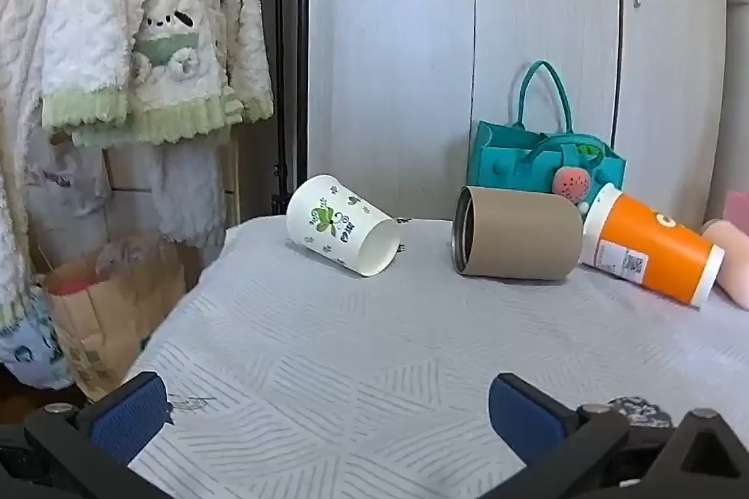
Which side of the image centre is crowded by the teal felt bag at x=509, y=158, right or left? Right
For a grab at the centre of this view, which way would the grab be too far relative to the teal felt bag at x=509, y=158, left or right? Left
